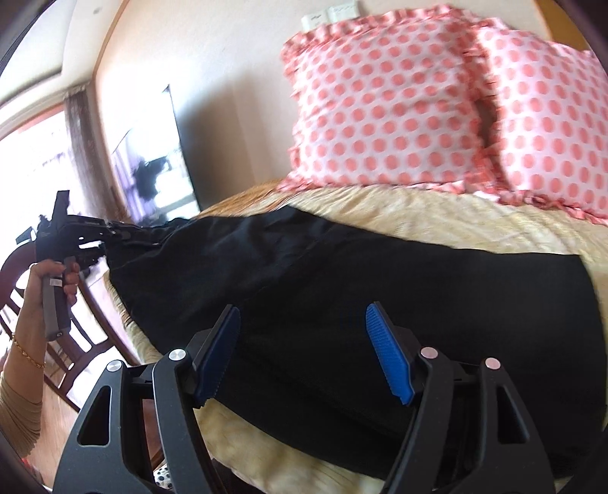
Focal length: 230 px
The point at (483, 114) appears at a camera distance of 33.2 cm.
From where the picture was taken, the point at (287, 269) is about 23.5 cm away.
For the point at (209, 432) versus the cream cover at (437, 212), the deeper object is the cream cover at (437, 212).
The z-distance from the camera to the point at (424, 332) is 14.1 cm.
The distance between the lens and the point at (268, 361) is 15.1 cm.
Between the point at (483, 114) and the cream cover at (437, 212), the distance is 31.0 cm.
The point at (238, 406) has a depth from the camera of 11.9 cm.
